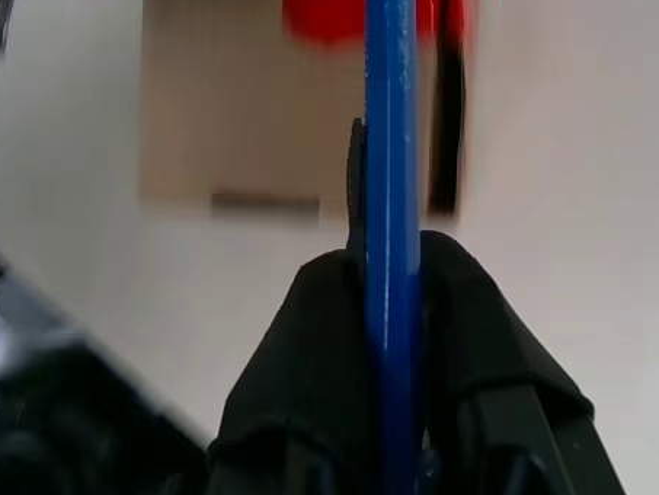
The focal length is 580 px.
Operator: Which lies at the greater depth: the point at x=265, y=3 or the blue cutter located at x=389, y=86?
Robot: The farther one is the point at x=265, y=3.
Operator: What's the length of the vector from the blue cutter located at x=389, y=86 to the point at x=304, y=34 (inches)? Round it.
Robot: Around 3 in, point to point.
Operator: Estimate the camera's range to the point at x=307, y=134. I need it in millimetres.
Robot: Somewhere near 142 mm.
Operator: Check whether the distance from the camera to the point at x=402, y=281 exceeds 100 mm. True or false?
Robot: False
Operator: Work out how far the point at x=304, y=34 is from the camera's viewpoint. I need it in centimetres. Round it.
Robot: It's about 14 cm away.
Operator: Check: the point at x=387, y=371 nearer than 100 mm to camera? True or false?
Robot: True
